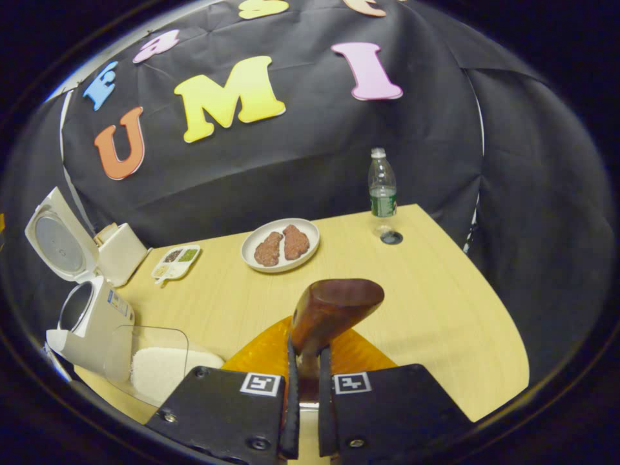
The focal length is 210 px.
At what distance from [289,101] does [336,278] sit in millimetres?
585

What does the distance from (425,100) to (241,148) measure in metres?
0.664

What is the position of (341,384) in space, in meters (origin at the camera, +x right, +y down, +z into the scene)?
(0.013, 0.067, 0.059)

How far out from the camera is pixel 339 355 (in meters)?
0.089

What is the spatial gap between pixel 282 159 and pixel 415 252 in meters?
0.480

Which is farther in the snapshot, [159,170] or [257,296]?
[159,170]

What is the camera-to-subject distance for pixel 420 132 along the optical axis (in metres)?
0.553

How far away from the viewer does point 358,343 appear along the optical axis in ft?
0.327

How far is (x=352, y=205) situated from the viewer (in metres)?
0.687

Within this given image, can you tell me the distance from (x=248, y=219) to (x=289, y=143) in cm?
32.4

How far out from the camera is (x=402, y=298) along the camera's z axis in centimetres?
30.5

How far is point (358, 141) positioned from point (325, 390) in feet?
2.203

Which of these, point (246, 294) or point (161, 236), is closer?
point (246, 294)

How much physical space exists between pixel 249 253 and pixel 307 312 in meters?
0.451

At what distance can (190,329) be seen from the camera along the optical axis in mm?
319

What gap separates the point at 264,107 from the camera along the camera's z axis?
1.727 feet

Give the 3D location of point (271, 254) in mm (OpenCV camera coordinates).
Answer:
(-90, 59, 480)

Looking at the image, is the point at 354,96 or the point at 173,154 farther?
the point at 173,154

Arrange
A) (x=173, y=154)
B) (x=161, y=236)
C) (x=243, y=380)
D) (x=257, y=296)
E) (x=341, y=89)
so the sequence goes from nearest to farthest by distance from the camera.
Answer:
(x=243, y=380) < (x=257, y=296) < (x=341, y=89) < (x=173, y=154) < (x=161, y=236)

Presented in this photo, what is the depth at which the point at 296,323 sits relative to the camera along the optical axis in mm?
90

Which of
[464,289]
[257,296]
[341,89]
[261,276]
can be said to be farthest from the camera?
[341,89]

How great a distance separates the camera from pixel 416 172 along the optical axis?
24.71 inches

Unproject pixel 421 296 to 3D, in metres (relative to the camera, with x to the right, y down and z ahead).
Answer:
(0.187, 0.119, 0.297)
